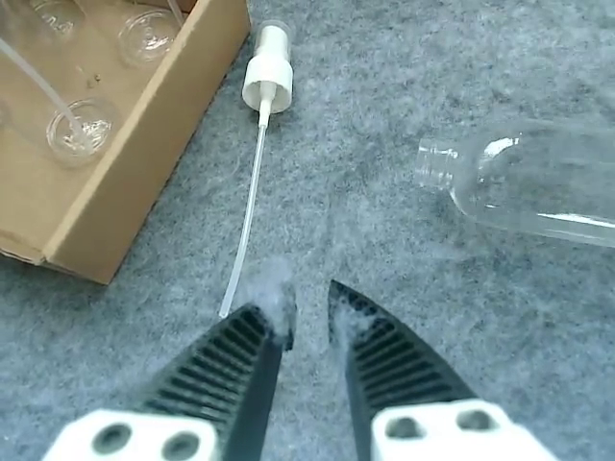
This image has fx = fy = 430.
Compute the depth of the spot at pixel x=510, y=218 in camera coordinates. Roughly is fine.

It's roughly 18 centimetres from the lens.

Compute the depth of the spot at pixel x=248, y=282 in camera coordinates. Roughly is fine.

It's roughly 18 centimetres from the lens.

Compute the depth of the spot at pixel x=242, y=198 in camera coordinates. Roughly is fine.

It's roughly 20 centimetres from the lens.

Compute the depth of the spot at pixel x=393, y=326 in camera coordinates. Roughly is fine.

It's roughly 11 centimetres from the lens.

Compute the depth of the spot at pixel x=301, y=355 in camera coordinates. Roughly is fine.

It's roughly 17 centimetres from the lens.

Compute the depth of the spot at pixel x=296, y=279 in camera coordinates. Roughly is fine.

It's roughly 18 centimetres from the lens.

